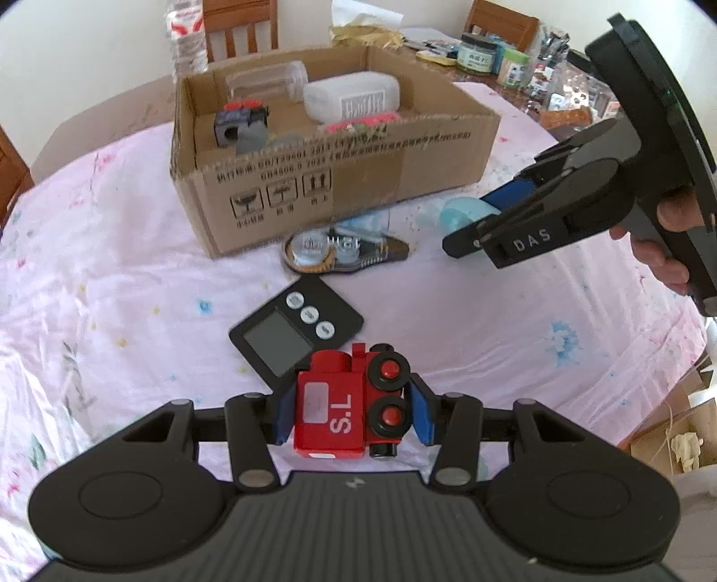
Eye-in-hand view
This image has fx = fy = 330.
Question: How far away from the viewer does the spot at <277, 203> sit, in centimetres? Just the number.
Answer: 20.9

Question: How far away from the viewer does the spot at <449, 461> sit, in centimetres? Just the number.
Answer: 6.5

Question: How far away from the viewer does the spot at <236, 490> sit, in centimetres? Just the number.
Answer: 5.7

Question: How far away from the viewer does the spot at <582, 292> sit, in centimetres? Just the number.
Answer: 22.9

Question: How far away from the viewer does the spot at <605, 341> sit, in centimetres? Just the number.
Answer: 20.4

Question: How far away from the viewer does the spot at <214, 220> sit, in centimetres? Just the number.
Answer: 19.5

